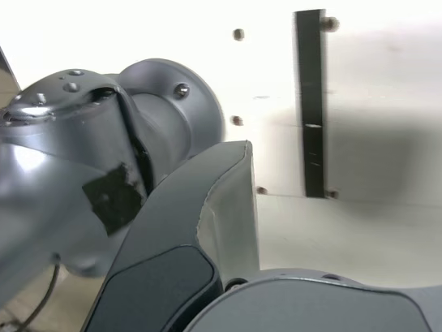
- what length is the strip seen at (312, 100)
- 14.7 centimeters.
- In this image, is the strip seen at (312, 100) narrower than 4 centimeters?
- Yep.
